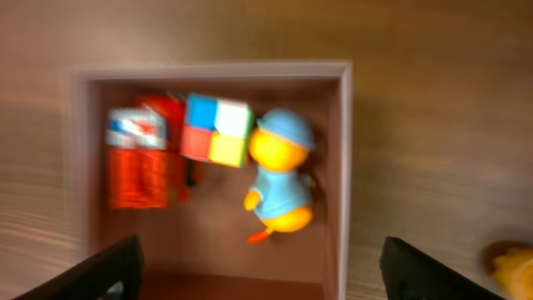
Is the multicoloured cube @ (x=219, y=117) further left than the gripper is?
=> Yep.
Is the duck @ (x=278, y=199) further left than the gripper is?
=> Nope.
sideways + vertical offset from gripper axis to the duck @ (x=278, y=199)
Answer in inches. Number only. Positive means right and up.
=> (0.5, -2.4)
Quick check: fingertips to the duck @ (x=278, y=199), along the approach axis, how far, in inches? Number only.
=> 4.6
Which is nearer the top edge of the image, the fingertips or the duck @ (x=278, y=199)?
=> The duck @ (x=278, y=199).
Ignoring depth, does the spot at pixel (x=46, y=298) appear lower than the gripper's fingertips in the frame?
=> Yep.
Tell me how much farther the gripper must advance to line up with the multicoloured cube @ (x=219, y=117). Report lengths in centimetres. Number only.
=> 14.5
